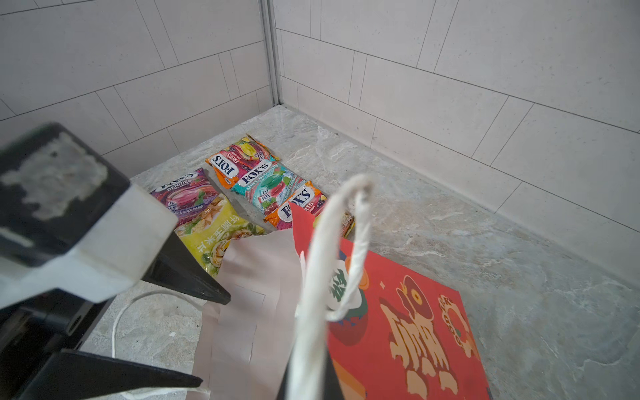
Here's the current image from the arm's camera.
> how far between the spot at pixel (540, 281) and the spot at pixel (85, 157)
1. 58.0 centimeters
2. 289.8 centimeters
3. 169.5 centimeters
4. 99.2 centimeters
1
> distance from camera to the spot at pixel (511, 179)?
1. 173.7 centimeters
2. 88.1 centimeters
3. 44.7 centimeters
3
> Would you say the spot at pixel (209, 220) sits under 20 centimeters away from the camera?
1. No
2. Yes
1
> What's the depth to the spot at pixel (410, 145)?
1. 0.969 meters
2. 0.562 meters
2
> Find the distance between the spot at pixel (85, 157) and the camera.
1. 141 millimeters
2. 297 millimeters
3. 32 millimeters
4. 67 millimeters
4
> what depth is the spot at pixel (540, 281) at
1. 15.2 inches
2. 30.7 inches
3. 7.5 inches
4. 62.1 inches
1
